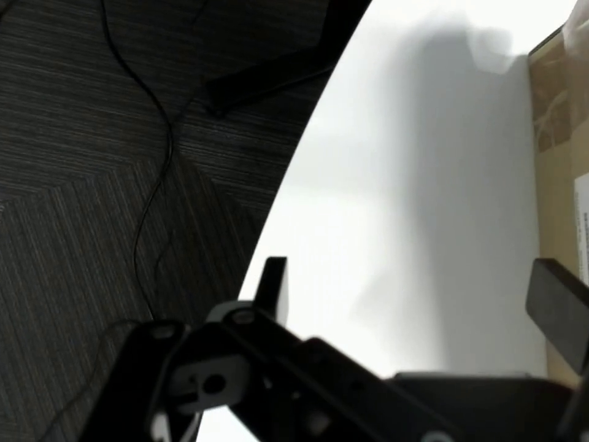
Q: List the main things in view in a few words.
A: White tabletop, cardboard box, black gripper, dark carpet, black cable
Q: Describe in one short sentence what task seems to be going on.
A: A gripper is held open over a white surface, close to a cardboard box, perhaps to handle the box.
Q: Calculate the distance from the carpet near (67, 239) to the spot at pixel (70, 44). (in cm) Digits only.
A: 42.7
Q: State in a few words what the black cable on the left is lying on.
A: On the dark carpeted floor
